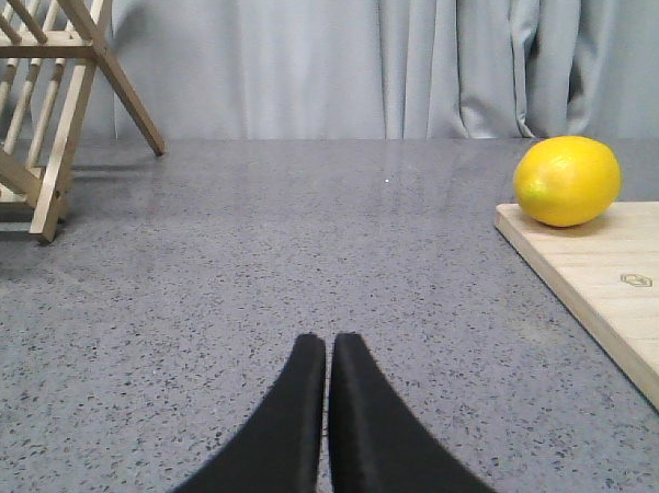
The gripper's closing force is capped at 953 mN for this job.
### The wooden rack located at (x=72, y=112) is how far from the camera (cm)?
About 45.2 cm.

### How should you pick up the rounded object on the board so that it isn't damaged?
Grip it gently around its sides

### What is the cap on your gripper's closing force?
953 mN

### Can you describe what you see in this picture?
A yellow, lemon-like object sits on a pale wooden board to the right, a slatted wooden rack stands at the left on a speckled grey surface, and a light curtain hangs behind.

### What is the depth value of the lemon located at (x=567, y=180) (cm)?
About 36.3 cm.

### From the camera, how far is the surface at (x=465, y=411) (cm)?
About 24.8 cm.

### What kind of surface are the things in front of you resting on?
They are on a grey, speckled countertop or table.

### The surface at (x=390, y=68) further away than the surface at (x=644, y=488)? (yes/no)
Yes.

